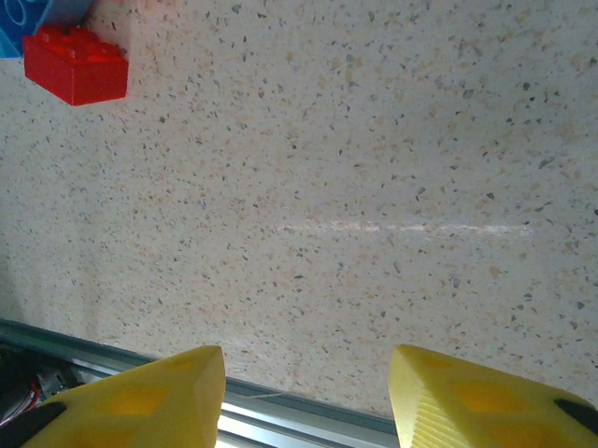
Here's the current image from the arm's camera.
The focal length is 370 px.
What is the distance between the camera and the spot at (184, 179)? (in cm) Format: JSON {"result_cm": 20.4}
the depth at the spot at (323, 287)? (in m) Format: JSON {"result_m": 0.197}
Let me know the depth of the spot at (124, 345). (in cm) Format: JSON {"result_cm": 32.1}
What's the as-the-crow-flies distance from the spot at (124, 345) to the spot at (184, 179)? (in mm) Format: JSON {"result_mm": 198}
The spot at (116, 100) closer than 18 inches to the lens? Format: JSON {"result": true}
